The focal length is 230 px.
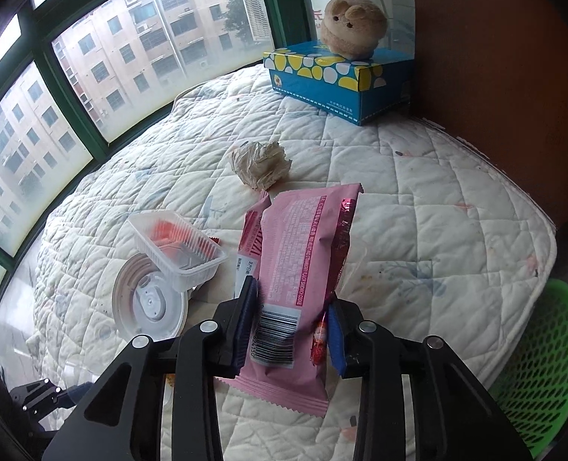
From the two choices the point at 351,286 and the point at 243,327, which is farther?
the point at 351,286

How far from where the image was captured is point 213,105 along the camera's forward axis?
429mm

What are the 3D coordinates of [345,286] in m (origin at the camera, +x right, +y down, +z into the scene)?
(0.049, 0.045, 0.178)

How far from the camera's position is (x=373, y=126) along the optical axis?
0.280 meters

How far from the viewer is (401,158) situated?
0.782 feet

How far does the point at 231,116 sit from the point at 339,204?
35.5cm

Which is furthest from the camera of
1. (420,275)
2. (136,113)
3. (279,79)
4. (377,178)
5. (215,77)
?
(215,77)

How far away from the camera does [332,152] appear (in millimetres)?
266

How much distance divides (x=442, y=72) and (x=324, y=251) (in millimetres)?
302

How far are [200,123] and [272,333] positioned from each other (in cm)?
42.3

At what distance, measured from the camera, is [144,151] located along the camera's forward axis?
1.302ft

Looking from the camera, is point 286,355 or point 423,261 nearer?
point 286,355

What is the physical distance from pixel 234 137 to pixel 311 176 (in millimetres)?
160

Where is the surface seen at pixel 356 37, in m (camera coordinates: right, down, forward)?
(0.085, -0.229, 0.192)

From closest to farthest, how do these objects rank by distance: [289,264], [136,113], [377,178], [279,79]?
[289,264], [377,178], [279,79], [136,113]

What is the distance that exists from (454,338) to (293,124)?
33.0cm

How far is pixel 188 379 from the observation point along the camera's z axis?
2.04 inches

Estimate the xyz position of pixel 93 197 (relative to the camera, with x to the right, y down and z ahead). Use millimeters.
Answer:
(-403, -66, 360)

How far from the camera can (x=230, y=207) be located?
25.2 centimetres

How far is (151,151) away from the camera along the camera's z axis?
15.25 inches

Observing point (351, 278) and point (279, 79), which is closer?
point (351, 278)

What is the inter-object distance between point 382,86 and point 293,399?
1.107ft

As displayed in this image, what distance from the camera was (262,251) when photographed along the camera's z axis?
0.120 metres
